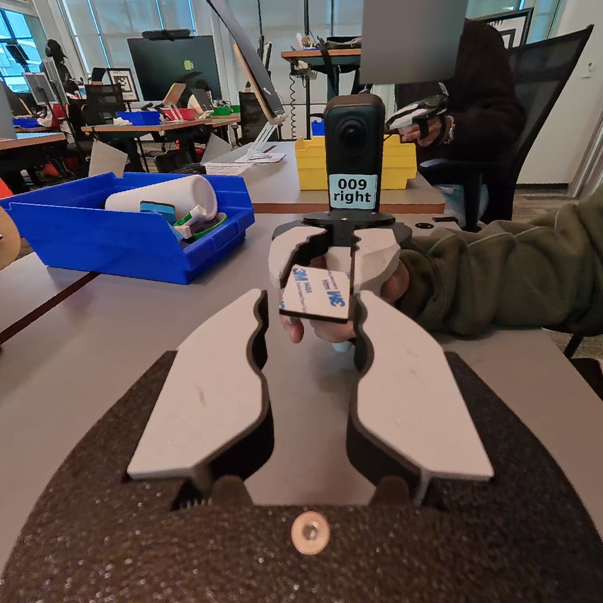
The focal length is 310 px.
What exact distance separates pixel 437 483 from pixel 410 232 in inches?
7.10

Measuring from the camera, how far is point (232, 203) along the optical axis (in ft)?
1.862

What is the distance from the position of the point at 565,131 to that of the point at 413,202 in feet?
12.473

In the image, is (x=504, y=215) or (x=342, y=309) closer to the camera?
(x=342, y=309)

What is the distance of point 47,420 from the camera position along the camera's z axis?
0.842ft

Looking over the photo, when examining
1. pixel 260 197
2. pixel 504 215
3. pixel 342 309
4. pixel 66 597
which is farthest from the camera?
pixel 504 215

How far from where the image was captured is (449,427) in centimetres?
6.7

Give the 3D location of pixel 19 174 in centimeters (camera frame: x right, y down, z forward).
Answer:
(-165.3, -74.0, 195.5)

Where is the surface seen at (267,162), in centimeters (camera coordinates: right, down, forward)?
(-11.7, -50.3, 117.9)

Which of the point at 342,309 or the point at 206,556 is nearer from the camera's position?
the point at 206,556

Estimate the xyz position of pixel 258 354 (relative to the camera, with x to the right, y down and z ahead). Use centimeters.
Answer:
(-1.3, 1.7, 9.9)

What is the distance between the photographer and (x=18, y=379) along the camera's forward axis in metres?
0.299

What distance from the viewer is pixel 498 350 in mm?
297

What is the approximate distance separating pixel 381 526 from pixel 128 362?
1.060ft

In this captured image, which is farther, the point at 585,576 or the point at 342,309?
the point at 342,309

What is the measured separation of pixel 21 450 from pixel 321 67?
3.177m

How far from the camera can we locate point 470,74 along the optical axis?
0.907 m

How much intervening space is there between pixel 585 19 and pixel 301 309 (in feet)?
14.352

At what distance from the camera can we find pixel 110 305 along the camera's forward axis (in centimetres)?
40.6

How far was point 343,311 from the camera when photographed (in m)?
0.136

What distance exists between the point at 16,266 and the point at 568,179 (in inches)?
182.05

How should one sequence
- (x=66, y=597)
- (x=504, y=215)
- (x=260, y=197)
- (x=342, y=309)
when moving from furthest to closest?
(x=504, y=215) → (x=260, y=197) → (x=342, y=309) → (x=66, y=597)

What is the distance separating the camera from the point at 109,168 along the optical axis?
121.07 inches
